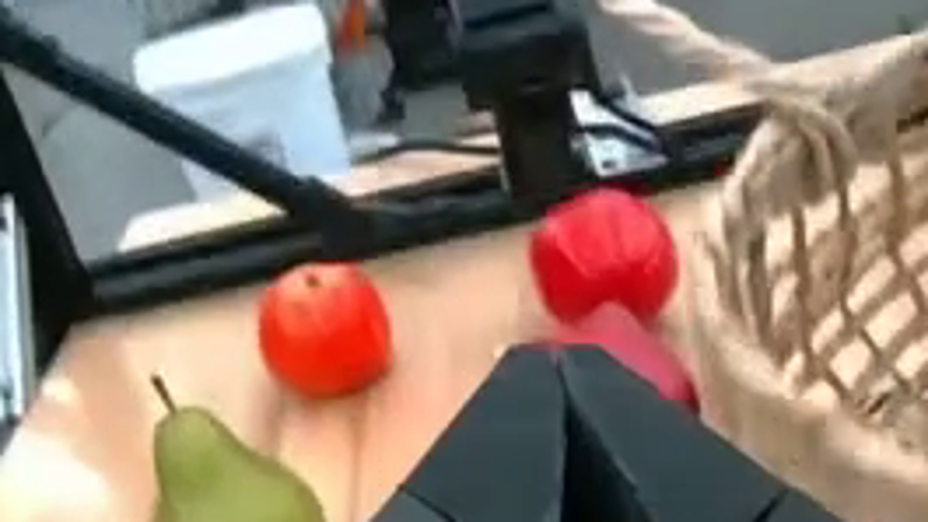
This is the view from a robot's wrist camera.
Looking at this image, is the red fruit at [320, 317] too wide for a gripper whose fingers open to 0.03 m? Yes
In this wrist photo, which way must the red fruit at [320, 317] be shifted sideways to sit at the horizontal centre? Right
